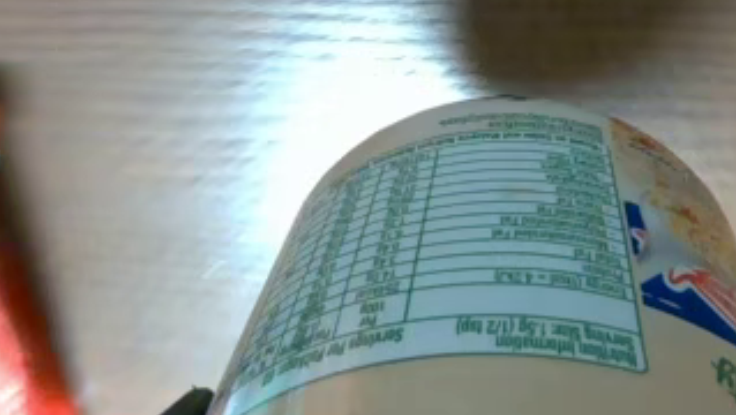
[request] Straight-line distance, point (x=26, y=127) to point (x=575, y=227)?
(a) 15.4cm (b) 31.9cm
[reply] (a) 15.4cm
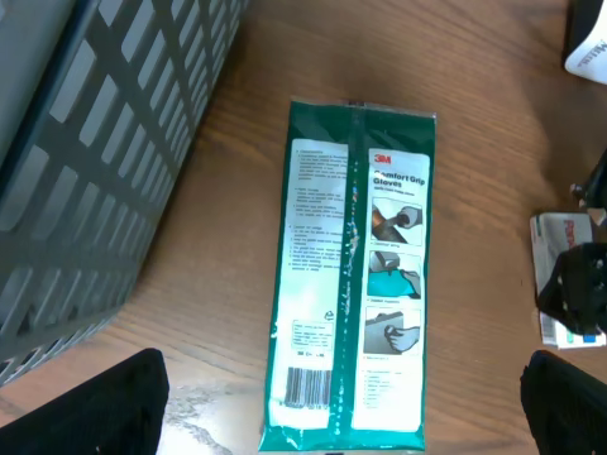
[request] Straight-line distance, point (x=192, y=370) to point (x=216, y=258)?
(a) 9.3cm (b) 19.3cm
[reply] (a) 9.3cm
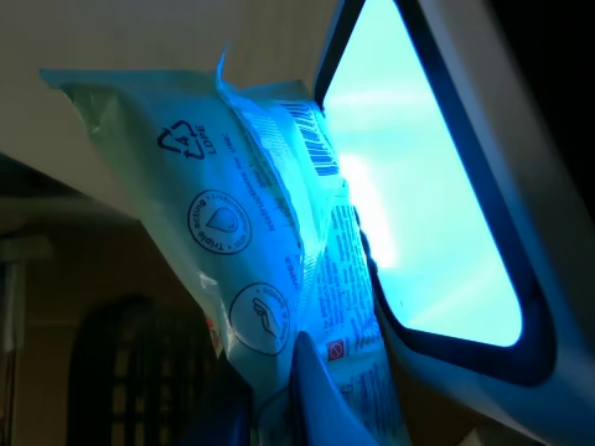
[request] Straight-line distance, point (x=24, y=122) to point (x=392, y=302)?
(a) 31.3cm (b) 60.9cm
[reply] (a) 31.3cm
